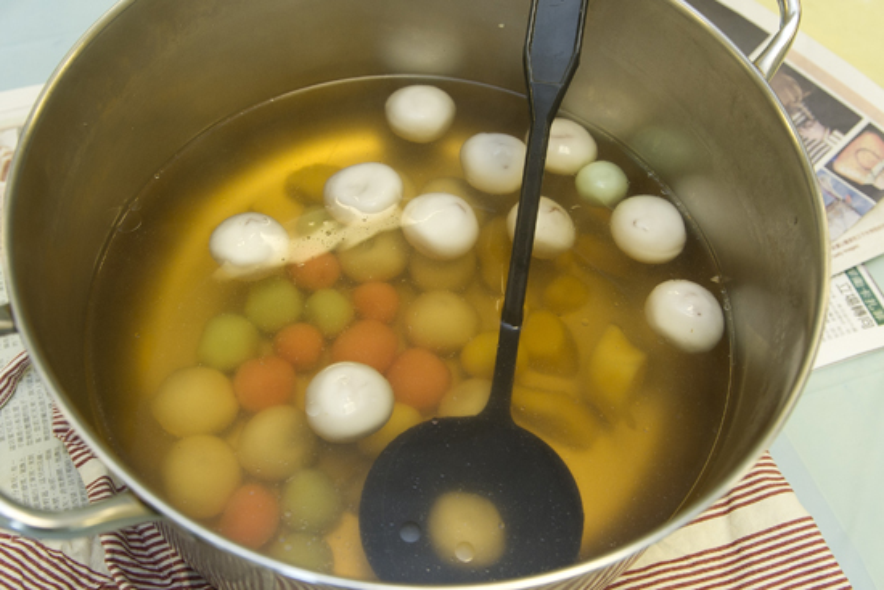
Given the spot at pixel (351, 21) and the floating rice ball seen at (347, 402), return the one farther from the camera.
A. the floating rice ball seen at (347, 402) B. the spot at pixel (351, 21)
B
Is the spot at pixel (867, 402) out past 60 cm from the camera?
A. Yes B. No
B
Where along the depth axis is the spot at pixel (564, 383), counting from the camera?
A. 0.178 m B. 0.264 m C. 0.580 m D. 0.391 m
D
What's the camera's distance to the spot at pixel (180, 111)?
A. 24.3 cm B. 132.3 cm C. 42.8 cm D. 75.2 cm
C
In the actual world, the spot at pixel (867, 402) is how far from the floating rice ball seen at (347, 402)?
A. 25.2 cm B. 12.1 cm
A
